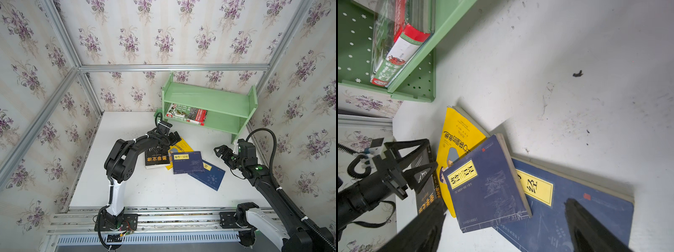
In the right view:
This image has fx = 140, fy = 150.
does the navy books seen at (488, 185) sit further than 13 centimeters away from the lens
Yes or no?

yes

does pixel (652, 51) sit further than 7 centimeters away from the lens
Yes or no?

yes

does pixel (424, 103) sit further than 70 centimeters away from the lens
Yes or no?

no

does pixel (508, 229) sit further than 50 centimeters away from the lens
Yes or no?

no

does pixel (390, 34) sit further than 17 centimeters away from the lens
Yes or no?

yes

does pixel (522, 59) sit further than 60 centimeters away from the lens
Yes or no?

no

